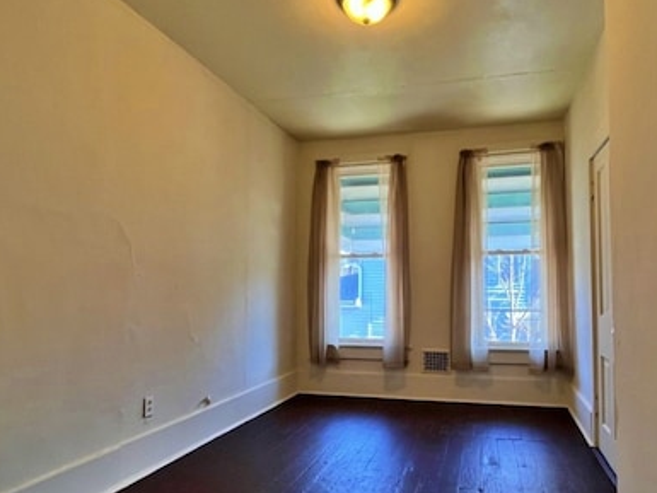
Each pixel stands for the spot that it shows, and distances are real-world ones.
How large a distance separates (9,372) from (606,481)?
121 inches

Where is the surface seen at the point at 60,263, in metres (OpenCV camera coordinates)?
(-1.27, 0.09, 2.45)

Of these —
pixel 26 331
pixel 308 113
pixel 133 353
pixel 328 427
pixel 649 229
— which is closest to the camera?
pixel 649 229

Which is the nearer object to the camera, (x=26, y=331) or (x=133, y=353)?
(x=26, y=331)

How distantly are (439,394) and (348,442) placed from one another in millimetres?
1491

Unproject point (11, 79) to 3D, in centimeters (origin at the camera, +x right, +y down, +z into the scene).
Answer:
(-135, -71, 226)

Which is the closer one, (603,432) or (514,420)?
(603,432)

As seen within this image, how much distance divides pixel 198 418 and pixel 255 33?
2.59m

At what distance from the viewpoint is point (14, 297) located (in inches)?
87.7

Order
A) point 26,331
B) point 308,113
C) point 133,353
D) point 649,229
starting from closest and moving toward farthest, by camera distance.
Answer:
point 649,229
point 26,331
point 133,353
point 308,113

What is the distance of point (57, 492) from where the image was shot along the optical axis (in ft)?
7.69

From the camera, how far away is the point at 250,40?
10.5ft

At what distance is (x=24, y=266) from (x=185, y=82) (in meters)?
1.71

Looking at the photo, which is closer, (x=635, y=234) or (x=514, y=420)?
(x=635, y=234)

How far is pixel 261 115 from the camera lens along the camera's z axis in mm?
4474

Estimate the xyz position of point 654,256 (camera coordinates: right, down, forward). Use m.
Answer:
(0.97, 0.03, 1.33)

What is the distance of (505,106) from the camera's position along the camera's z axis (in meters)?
4.08

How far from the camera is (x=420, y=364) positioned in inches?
181

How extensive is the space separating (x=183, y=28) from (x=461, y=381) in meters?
3.67

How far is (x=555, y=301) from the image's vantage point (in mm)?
4095

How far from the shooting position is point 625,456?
65.5 inches

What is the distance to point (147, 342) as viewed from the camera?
2990mm

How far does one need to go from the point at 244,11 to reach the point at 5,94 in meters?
1.31
